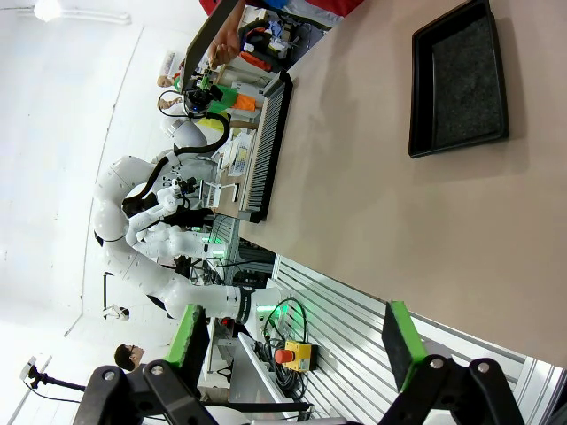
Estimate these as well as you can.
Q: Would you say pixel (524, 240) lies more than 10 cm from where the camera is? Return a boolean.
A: True
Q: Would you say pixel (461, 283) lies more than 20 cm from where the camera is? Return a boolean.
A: True
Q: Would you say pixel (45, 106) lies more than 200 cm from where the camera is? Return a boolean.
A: True
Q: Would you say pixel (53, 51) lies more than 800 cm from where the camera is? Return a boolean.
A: False
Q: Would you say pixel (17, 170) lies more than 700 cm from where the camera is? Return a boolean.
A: False
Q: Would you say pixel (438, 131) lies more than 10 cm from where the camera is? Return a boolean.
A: True
